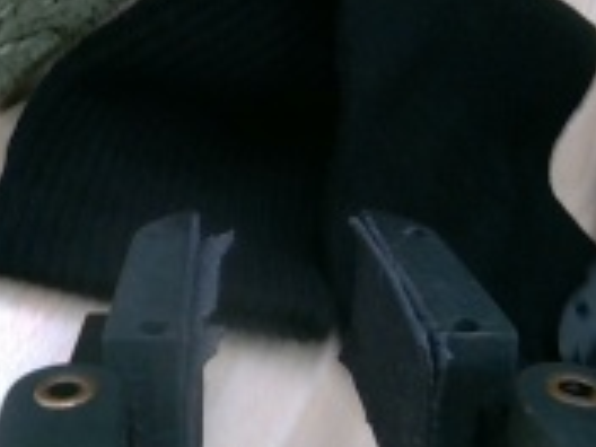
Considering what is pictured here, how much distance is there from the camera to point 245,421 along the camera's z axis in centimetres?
13.9

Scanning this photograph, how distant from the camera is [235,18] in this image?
15.0 cm

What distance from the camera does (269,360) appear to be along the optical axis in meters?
0.15

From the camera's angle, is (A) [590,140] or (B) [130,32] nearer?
(B) [130,32]

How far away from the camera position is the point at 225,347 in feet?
0.48

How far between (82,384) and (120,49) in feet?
0.32

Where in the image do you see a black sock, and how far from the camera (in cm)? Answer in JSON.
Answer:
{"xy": [374, 96], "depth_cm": 15.7}

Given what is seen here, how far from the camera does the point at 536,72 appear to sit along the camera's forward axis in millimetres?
181

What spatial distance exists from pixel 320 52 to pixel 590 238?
9.3 cm

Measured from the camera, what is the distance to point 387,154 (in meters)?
0.16

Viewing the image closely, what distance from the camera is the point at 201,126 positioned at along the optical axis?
0.538 feet

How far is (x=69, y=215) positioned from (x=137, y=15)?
43mm

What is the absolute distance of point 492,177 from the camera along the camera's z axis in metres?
0.18

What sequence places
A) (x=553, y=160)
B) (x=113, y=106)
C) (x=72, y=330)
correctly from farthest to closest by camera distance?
(x=553, y=160) → (x=113, y=106) → (x=72, y=330)

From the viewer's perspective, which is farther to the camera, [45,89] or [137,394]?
[45,89]

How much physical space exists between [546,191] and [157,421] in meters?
0.15

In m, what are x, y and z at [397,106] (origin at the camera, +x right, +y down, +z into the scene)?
(0.021, -0.025, 0.163)

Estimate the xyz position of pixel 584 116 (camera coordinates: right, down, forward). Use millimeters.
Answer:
(90, -34, 245)
